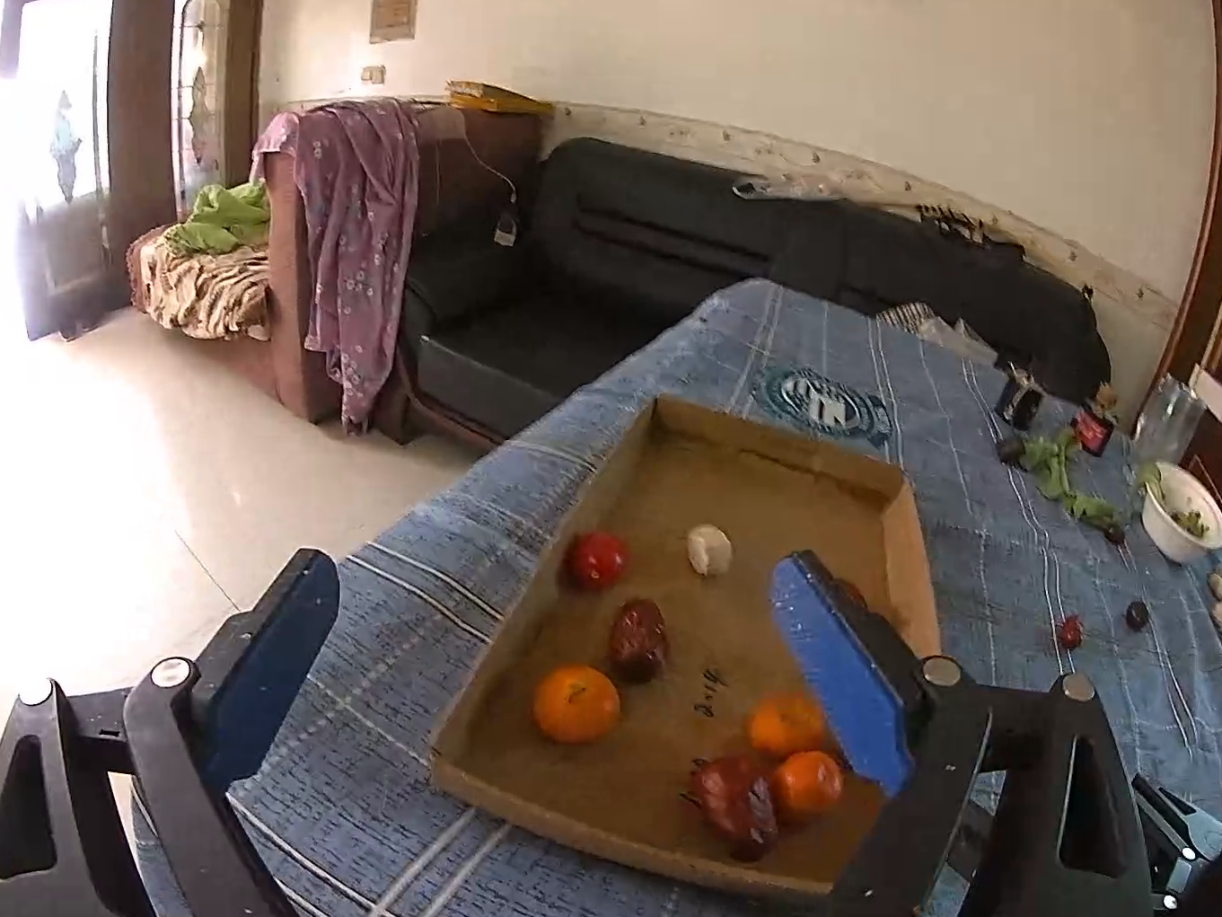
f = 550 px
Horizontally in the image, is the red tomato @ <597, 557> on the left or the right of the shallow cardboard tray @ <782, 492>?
Left

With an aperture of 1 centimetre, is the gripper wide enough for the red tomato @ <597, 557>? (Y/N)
N

